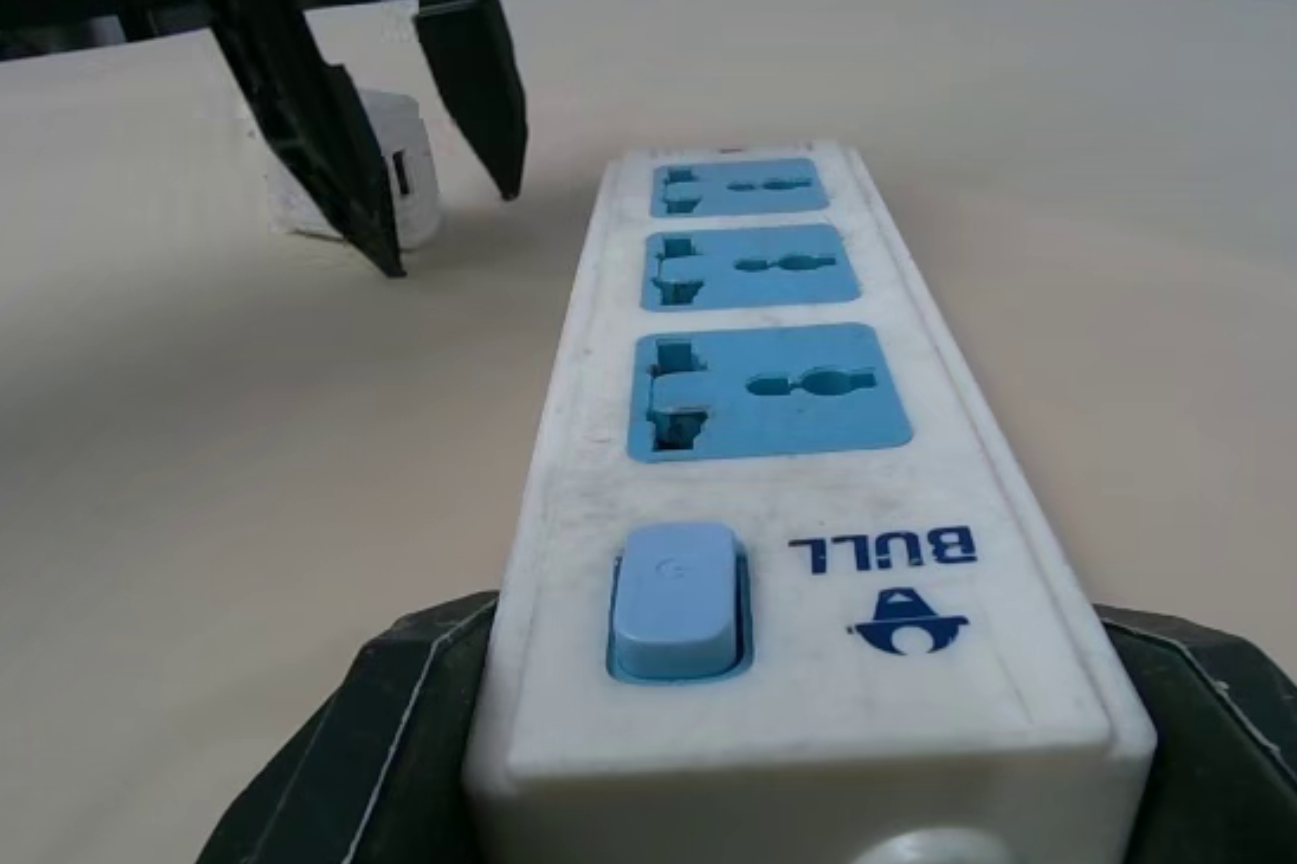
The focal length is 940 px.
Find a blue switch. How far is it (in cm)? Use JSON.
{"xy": [678, 607], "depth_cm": 8.1}
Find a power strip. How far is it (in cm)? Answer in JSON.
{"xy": [803, 687], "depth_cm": 7.7}
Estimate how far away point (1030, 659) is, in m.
0.078
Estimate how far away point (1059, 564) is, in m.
0.088
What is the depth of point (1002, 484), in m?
0.100
